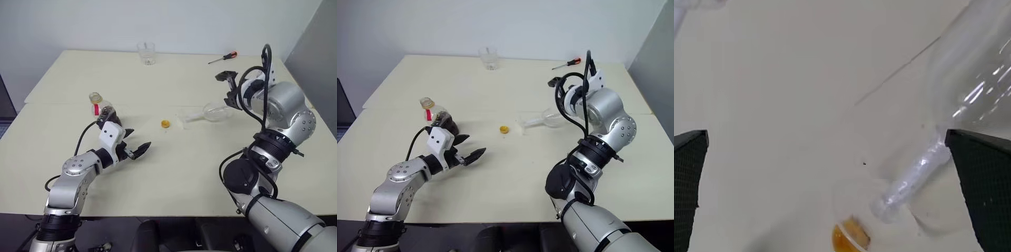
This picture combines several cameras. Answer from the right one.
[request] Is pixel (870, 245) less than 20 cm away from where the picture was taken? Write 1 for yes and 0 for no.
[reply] 0
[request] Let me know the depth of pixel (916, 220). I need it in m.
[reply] 0.265
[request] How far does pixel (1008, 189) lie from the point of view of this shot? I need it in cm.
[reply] 8.1
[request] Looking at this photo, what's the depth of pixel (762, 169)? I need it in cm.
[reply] 41.9
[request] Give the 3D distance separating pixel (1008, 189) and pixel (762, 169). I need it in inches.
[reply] 14.3
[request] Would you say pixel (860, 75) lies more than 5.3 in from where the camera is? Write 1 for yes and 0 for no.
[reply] 1
